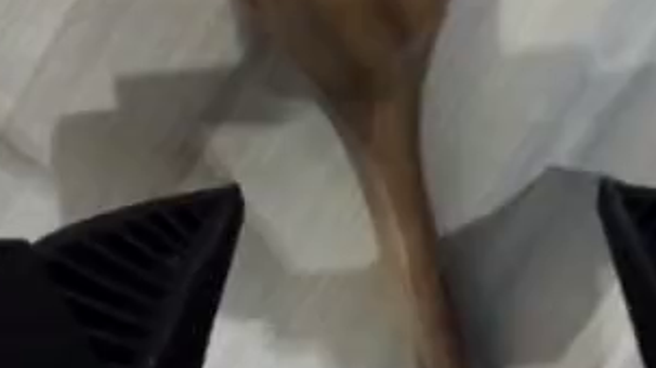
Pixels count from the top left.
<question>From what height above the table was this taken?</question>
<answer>21 cm</answer>
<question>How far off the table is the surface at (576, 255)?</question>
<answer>0 cm</answer>
